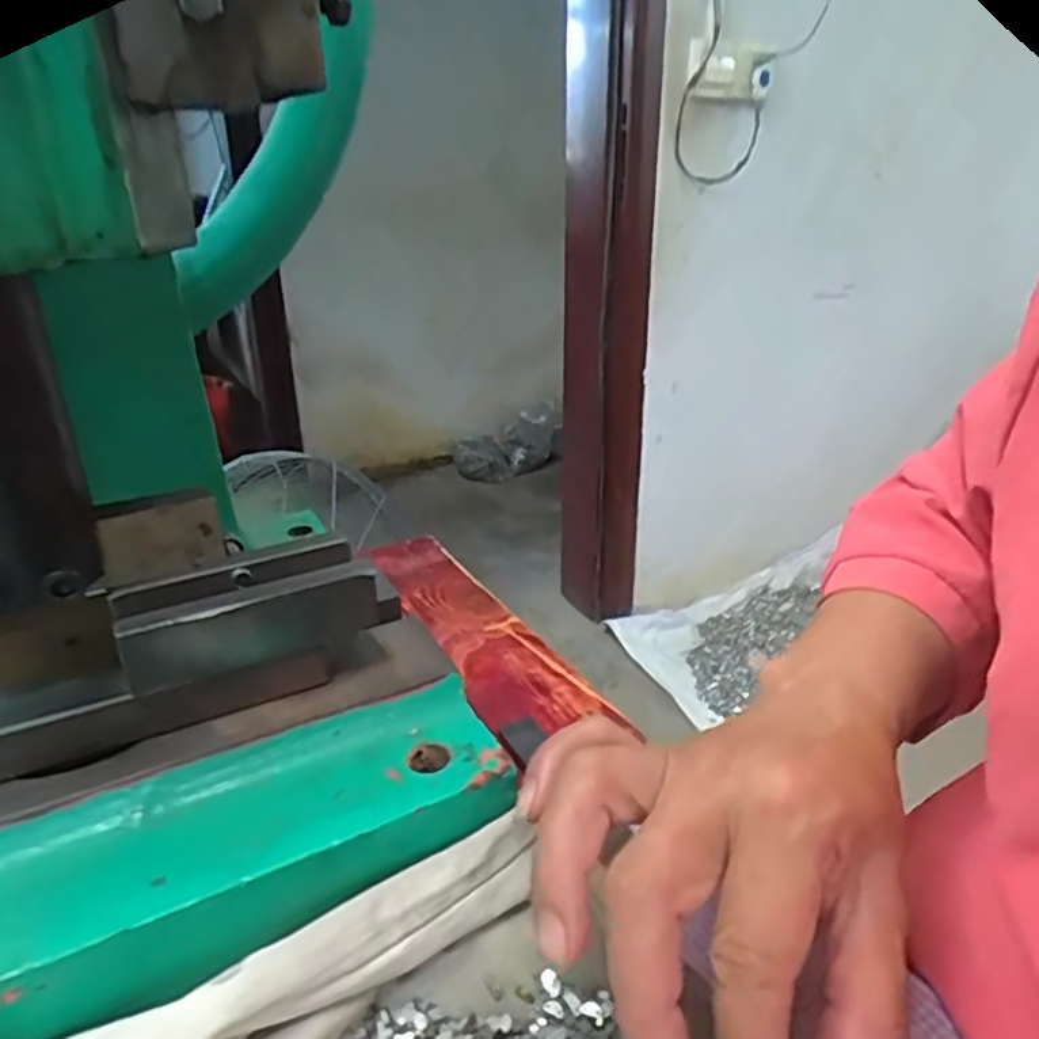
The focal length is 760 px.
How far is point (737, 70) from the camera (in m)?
1.383
